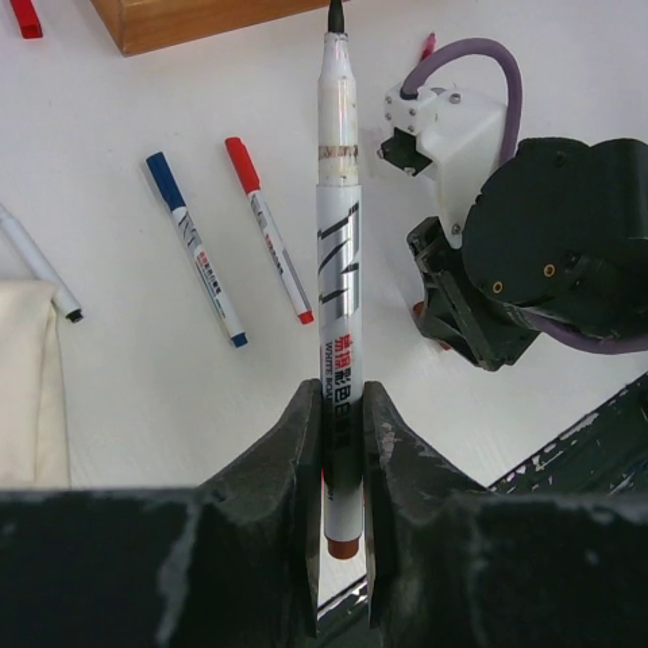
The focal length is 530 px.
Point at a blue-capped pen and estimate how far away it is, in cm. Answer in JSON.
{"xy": [158, 165], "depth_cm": 34.2}
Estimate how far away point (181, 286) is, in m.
0.34
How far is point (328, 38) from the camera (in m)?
0.10
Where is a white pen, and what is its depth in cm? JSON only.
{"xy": [16, 235], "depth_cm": 30.6}
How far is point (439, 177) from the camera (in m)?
0.26
